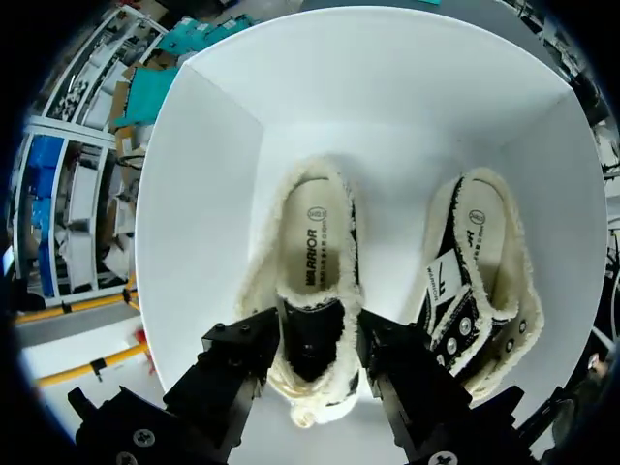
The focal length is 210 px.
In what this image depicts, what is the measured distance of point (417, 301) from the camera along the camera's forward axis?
170 millimetres

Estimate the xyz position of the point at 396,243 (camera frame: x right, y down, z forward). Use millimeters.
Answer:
(77, 5, 185)

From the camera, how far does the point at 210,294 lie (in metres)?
0.17

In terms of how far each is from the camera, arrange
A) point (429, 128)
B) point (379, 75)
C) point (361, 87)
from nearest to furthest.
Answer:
point (379, 75)
point (361, 87)
point (429, 128)

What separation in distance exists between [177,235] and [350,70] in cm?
17.9

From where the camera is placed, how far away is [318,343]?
0.434 ft

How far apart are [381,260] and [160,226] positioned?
189mm

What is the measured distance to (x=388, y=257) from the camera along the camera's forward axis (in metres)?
0.19

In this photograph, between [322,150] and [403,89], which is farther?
[322,150]

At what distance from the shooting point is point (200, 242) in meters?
0.15

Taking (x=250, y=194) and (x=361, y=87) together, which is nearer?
(x=361, y=87)

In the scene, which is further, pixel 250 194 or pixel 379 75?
pixel 250 194

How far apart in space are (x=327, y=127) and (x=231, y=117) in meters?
0.10

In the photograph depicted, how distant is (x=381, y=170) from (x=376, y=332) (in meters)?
0.16

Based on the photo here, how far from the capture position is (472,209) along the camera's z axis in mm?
138

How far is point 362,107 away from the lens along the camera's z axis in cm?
16.2

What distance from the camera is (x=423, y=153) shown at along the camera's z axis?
0.572 feet

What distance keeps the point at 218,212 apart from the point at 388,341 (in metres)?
0.17

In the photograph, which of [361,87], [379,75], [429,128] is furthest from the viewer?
[429,128]

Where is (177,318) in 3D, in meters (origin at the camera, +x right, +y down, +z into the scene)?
(-0.113, 0.066, 0.131)

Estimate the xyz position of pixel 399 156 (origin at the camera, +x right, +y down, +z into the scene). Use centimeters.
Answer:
(8.4, -8.2, 18.1)

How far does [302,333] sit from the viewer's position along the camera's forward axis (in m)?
0.14

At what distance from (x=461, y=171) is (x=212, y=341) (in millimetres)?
242
